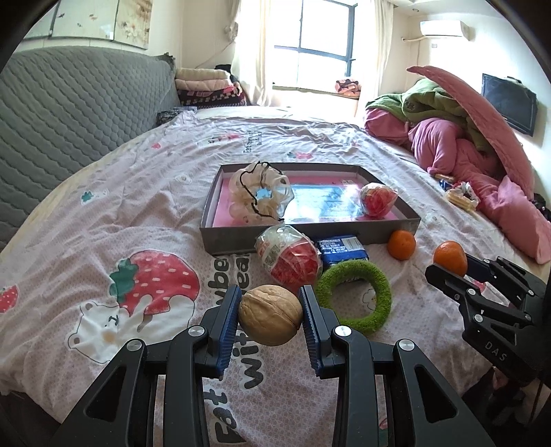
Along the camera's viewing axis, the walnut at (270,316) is 3.7 in out.
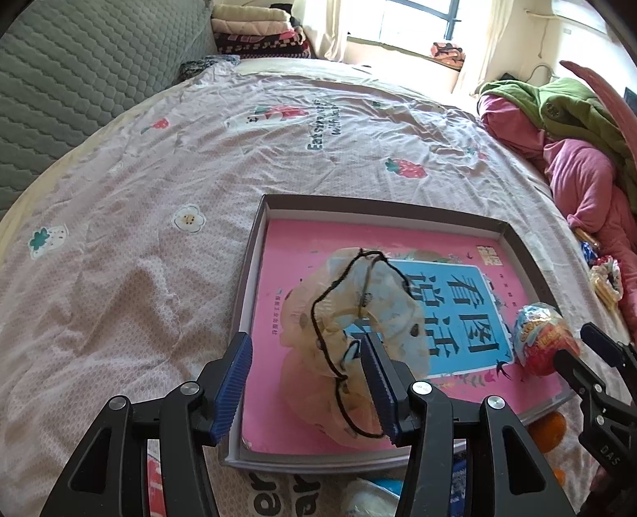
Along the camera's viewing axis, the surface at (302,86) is 23.9 in out.
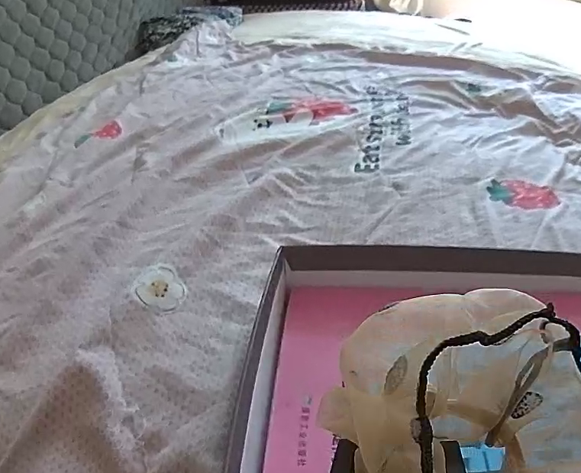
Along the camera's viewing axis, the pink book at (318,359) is 9.4 in out.
